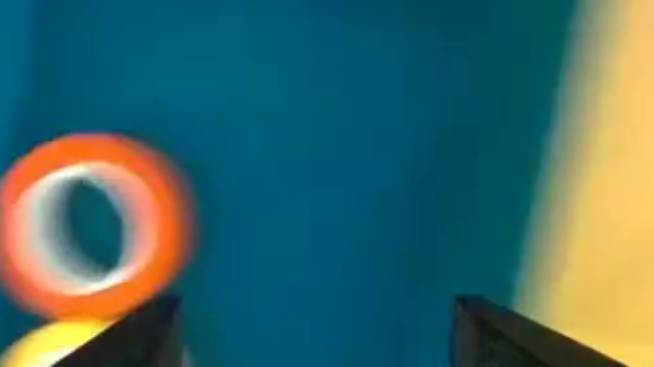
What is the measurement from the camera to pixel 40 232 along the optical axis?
0.20 metres

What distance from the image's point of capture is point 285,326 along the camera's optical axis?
0.23 meters

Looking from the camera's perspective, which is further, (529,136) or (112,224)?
(112,224)

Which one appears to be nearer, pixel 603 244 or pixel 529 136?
pixel 529 136

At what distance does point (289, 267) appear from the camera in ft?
0.76

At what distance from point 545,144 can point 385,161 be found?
0.05 meters

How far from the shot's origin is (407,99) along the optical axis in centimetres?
23.0

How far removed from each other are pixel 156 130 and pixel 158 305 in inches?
5.53

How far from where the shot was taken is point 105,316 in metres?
0.20

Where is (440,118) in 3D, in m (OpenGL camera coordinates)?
(0.039, 0.023, -0.231)

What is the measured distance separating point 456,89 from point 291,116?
0.06m

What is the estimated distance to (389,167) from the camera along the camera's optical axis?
0.23m

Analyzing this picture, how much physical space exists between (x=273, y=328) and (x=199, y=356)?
3.0cm

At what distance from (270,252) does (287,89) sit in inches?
2.34

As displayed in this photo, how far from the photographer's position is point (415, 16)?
0.23 meters

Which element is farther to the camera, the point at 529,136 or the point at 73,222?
the point at 73,222

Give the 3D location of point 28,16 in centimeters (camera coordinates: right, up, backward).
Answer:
(-10.9, 6.1, -22.3)

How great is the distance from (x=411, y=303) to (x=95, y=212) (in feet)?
0.40

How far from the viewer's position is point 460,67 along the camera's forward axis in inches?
9.01

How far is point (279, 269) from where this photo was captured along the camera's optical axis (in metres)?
0.23

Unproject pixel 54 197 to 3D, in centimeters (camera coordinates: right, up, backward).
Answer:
(-9.0, -0.4, -20.0)
